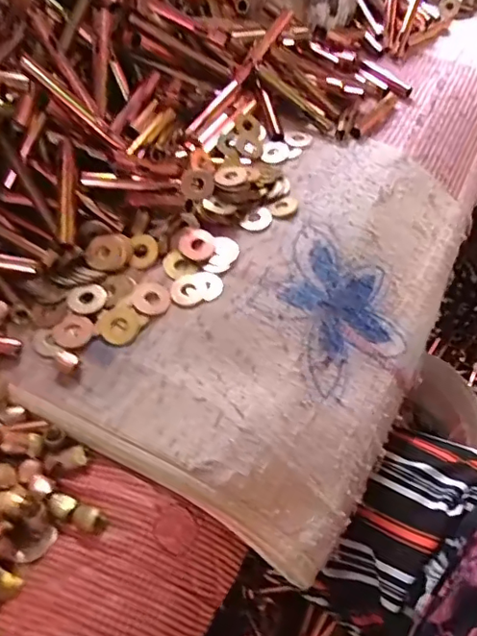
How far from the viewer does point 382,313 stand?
1.297ft

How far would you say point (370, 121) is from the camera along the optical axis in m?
0.50

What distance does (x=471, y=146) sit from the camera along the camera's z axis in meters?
0.52

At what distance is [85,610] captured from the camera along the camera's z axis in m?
0.27

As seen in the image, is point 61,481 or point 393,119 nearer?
point 61,481

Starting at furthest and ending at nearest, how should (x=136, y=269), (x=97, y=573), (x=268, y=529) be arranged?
1. (x=136, y=269)
2. (x=268, y=529)
3. (x=97, y=573)

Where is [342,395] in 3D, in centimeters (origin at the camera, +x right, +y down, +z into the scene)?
(7.0, 5.2, 35.4)

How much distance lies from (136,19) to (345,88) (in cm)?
18.5

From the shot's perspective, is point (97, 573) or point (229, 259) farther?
point (229, 259)

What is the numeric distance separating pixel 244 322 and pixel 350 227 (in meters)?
0.12

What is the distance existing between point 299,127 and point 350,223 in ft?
0.40

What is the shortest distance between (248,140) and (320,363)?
21.1 cm

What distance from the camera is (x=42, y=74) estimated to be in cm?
38.0

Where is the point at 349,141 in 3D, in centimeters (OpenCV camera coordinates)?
(9.8, -15.4, 46.9)

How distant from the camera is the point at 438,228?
45.4 centimetres

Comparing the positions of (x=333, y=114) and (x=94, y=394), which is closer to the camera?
(x=94, y=394)

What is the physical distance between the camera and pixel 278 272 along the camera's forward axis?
385 mm

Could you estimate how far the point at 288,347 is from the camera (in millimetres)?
358

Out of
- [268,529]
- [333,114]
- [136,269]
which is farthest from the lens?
[333,114]

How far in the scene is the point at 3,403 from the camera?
0.34 metres

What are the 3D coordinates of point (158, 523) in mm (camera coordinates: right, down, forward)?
(-42, 110, 293)

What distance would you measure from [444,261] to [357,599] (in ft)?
0.90

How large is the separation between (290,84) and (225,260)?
0.20m
